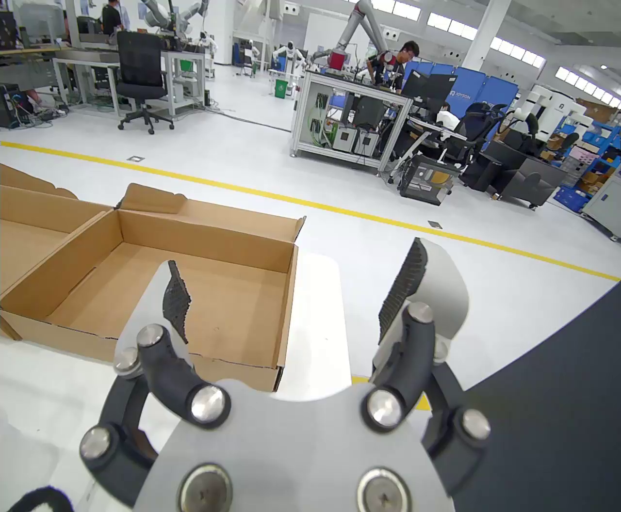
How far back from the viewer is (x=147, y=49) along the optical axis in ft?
8.36

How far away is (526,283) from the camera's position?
186.4 centimetres

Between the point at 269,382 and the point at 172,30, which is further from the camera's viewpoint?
the point at 172,30

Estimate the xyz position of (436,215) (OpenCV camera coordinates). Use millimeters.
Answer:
(1576, -394, 2560)

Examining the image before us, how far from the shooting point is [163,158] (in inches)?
91.55

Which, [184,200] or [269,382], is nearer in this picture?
[269,382]

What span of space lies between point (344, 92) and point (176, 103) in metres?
2.38

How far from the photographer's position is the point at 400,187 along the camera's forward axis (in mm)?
2872

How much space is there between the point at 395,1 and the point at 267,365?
770.8 cm

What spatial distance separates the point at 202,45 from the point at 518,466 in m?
5.82

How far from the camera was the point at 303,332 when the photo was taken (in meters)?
0.34

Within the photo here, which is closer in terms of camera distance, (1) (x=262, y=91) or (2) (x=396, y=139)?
(2) (x=396, y=139)

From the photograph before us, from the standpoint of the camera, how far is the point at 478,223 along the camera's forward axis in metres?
2.60

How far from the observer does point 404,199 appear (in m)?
2.71

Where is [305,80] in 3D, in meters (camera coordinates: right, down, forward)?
(0.093, -1.884, 2.511)

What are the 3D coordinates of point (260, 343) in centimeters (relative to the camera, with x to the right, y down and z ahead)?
(-5.2, 12.8, 31.8)

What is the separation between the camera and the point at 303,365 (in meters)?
0.31

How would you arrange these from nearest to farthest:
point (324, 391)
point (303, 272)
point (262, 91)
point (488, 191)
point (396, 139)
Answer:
point (324, 391) → point (303, 272) → point (396, 139) → point (488, 191) → point (262, 91)

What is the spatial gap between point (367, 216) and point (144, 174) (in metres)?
2.04

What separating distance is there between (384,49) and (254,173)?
7.014 feet

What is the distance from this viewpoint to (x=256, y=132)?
11.359ft

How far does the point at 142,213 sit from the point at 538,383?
3.292 ft

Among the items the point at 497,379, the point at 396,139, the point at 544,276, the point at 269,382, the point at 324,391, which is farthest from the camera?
the point at 396,139
